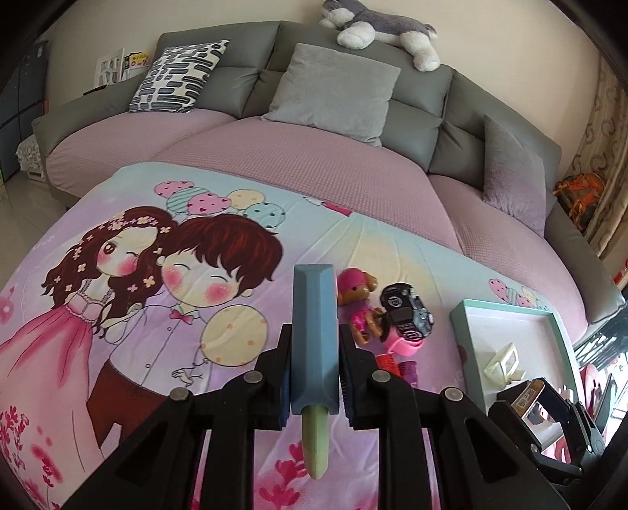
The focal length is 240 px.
**If the camera's near clipping plane were pushed steadily outward, which of the toy car @ (406, 312) or the blue block @ (314, 319) would get clipped first? Format: JSON**
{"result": "the blue block"}

**By the rule that equal-sized things look smaller with distance, which of two equal-sized objects at these positions would seem smallest, the toy car @ (406, 312) or the blue block @ (314, 319)? Format: JSON**
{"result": "the toy car"}

